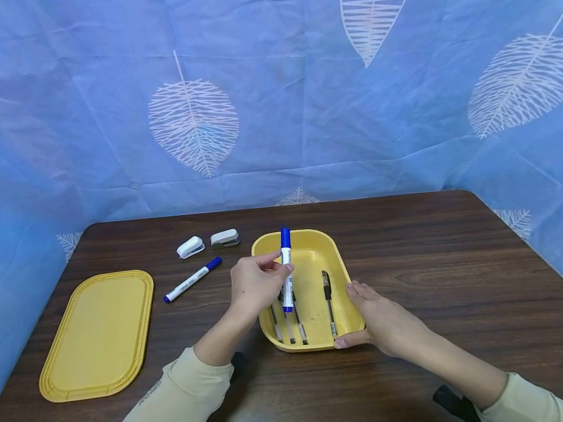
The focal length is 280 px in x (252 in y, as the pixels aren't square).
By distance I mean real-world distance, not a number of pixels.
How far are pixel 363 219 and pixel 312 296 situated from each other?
0.828ft

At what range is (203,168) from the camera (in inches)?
23.02

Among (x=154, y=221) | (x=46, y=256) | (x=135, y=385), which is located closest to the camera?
(x=135, y=385)

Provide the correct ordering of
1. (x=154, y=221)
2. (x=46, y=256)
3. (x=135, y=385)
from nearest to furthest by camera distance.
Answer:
1. (x=135, y=385)
2. (x=46, y=256)
3. (x=154, y=221)

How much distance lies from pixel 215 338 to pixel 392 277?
395mm

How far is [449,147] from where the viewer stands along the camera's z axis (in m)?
0.694

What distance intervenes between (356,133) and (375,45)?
0.162m

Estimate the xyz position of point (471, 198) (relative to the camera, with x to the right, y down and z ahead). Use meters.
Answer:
(0.459, -0.034, 0.747)

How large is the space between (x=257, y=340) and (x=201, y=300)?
13.9cm

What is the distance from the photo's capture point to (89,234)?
66.3 centimetres

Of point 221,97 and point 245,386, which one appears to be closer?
point 245,386

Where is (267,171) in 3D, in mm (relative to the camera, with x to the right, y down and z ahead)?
(-33, -99, 627)

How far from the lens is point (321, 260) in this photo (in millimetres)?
592

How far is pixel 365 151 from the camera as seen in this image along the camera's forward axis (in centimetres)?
60.6

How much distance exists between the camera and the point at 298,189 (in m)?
0.683

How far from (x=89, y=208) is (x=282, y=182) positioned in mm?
477

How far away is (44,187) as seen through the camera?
508 mm

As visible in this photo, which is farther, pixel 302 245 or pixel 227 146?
pixel 302 245

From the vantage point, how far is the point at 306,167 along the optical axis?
62.9cm

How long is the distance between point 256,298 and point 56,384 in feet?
1.249

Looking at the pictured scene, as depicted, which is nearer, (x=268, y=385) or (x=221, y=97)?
(x=268, y=385)

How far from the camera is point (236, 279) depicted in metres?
0.380

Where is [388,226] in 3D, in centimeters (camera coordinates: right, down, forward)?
(24.1, 3.8, 67.5)
